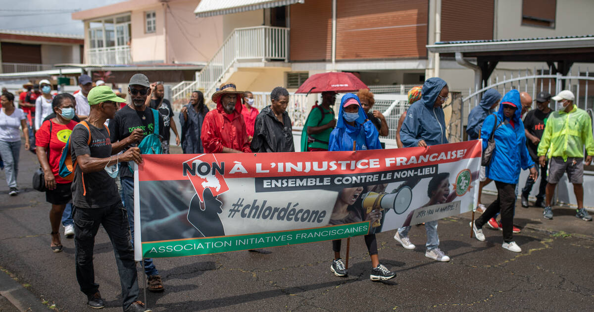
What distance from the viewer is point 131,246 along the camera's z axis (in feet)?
13.9

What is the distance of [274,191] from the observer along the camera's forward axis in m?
4.48

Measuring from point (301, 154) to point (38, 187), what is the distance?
3259 mm

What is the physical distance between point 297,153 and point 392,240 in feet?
8.41

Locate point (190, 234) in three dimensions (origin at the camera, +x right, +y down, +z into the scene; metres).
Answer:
(-0.90, 0.66, 4.18)

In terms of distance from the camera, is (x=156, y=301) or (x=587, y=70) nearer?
(x=156, y=301)

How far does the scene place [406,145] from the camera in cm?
555

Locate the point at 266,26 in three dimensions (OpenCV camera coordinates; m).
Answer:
(-1.17, -4.87, 18.77)

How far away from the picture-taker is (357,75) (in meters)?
17.9

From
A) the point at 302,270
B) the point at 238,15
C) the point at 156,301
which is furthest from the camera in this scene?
the point at 238,15

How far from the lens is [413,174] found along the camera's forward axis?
518cm

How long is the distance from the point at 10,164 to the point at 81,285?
6.05 m

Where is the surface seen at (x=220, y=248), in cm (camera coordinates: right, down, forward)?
(-66, 80, 431)

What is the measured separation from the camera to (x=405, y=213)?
17.1ft

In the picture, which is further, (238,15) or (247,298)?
(238,15)

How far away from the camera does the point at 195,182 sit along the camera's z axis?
4.18 meters

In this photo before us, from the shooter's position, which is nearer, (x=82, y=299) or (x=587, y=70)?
(x=82, y=299)

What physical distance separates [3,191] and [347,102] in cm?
782

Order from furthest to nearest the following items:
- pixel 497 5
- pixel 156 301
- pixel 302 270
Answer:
pixel 497 5, pixel 302 270, pixel 156 301

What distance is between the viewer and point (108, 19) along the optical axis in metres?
29.6

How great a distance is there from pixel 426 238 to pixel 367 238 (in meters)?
1.70

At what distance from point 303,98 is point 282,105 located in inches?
278

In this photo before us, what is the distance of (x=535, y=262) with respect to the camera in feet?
18.6
